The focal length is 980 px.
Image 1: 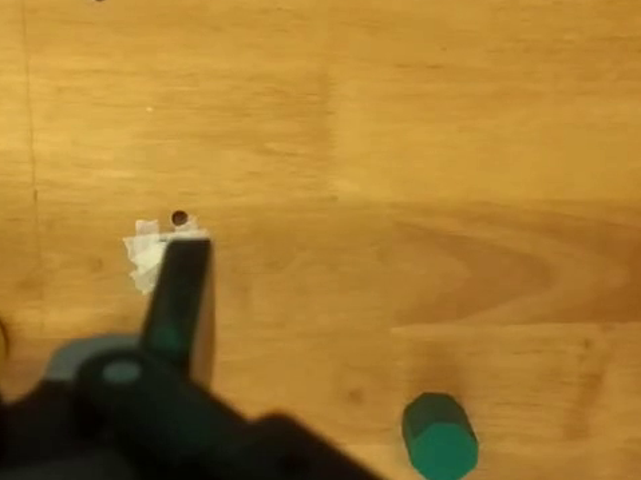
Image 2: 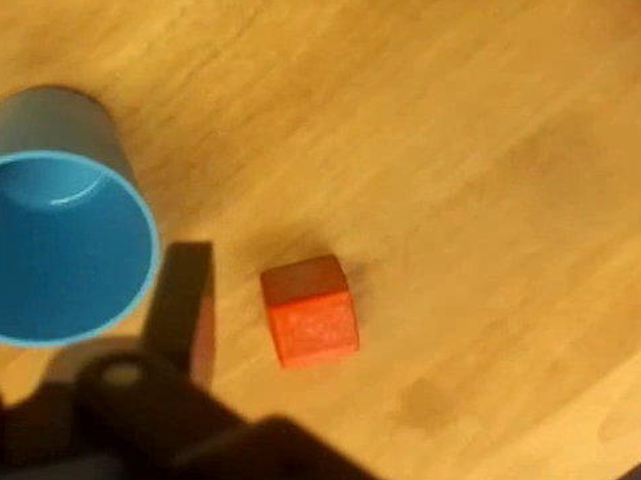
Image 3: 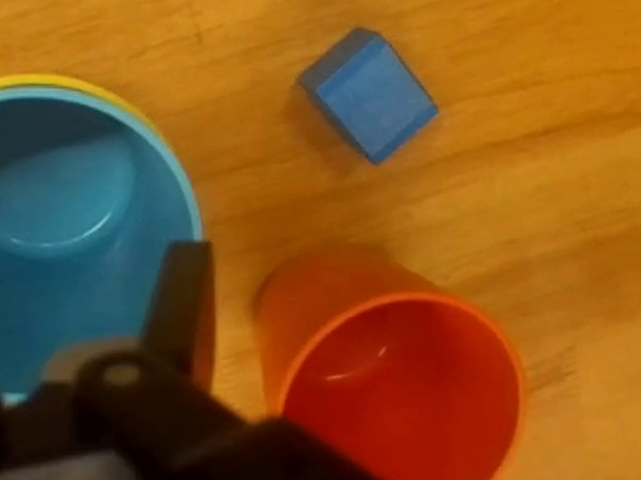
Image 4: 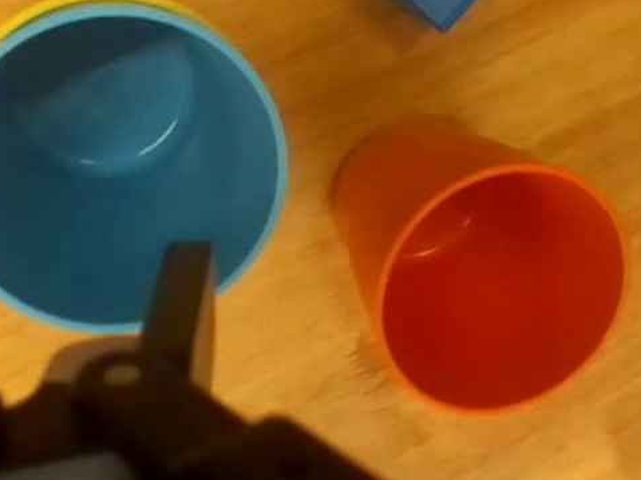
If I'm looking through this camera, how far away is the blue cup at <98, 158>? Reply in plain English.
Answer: Somewhere near 304 millimeters.
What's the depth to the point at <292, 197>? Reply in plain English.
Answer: It's about 343 millimeters away.
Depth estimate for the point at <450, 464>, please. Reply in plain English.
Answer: The point at <450, 464> sits about 407 millimeters away.
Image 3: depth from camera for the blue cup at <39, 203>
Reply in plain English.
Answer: About 312 millimeters from the camera.
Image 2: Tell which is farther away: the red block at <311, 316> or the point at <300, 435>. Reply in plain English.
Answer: the red block at <311, 316>
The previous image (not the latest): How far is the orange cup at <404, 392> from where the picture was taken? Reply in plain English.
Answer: Close to 355 millimeters.
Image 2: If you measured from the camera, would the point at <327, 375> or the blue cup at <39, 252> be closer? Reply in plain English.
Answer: The blue cup at <39, 252> is closest.
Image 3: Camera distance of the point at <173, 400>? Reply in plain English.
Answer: 111 millimeters.
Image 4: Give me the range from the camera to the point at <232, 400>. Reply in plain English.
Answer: About 370 millimeters from the camera.
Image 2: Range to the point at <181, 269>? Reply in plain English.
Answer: 143 millimeters.
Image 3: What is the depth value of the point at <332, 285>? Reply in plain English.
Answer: Close to 303 millimeters.
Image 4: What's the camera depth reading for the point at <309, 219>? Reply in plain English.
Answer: About 349 millimeters from the camera.
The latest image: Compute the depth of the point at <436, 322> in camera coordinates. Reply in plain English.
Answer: Its depth is about 331 millimeters.
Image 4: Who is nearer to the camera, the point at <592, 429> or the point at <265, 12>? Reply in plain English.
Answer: I'd say the point at <265, 12>.
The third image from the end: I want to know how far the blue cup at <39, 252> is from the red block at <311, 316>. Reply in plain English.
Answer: That's roughly 121 millimeters.
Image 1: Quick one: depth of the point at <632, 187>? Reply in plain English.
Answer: I'd estimate 565 millimeters.
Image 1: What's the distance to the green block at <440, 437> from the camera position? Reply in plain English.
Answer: The green block at <440, 437> sits about 564 millimeters away.
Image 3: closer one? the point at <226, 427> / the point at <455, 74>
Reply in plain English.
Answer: Going with the point at <226, 427>.
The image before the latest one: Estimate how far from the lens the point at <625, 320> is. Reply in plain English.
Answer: It's 397 millimeters away.
